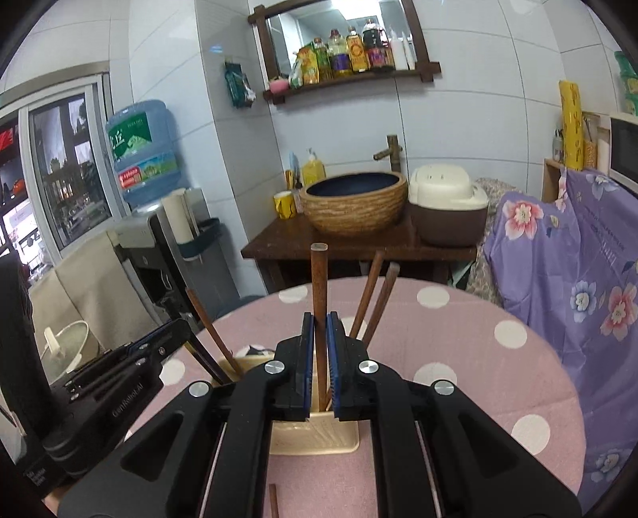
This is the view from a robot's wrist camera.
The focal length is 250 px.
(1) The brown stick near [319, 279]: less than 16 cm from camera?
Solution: yes
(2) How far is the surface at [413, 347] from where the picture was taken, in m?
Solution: 0.374
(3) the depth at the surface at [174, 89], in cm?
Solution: 65.6
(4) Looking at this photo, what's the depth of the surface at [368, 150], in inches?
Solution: 38.5
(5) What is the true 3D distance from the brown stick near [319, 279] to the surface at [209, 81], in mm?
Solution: 904
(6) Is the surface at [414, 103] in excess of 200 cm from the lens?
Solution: no
